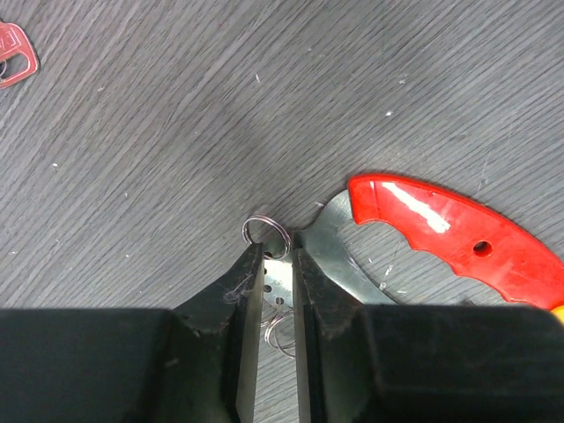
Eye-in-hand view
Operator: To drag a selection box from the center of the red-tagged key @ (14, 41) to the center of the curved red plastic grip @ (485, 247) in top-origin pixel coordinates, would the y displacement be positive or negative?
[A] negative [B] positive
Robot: [B] positive
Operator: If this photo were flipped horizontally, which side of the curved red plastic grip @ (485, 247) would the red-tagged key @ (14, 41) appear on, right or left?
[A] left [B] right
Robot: [B] right
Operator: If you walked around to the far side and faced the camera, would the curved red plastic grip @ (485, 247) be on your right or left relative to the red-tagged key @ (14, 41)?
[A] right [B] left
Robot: [B] left
